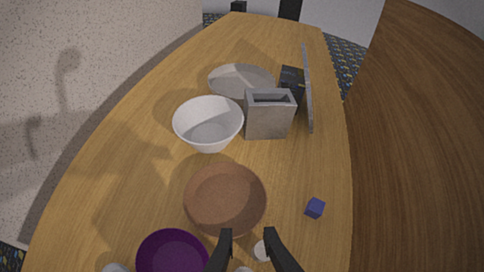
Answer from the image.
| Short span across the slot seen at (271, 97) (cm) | 2.2 |
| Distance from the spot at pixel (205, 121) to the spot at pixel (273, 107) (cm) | 13.0 |
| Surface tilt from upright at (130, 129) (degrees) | 90 |
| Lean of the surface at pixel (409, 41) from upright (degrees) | 0 |
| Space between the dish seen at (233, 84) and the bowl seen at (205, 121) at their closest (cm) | 3.8 |
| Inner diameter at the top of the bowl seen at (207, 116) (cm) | 10.5 |
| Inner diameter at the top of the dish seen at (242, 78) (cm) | 14.7 |
